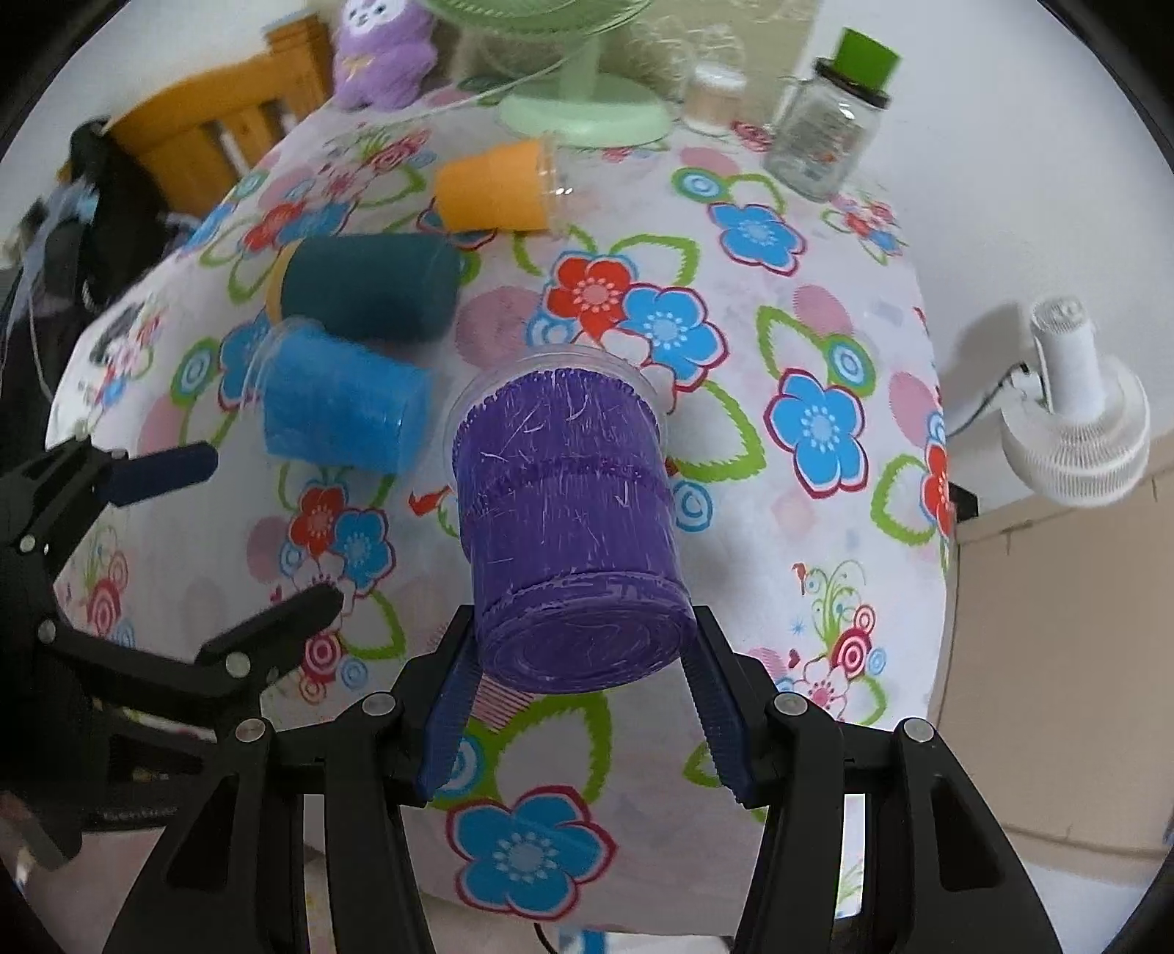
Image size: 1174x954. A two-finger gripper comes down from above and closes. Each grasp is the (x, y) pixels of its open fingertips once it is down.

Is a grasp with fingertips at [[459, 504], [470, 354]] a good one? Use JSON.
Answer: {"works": false, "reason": "misses"}

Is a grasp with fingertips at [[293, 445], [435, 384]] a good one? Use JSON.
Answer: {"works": false, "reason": "finger_hits_object"}

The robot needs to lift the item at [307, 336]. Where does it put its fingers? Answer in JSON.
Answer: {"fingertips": [[300, 487], [365, 324]]}

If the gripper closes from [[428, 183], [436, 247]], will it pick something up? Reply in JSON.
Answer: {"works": false, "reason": "slips"}

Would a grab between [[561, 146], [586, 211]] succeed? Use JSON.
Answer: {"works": false, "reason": "slips"}

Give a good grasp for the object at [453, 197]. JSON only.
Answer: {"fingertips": [[429, 192], [564, 191]]}

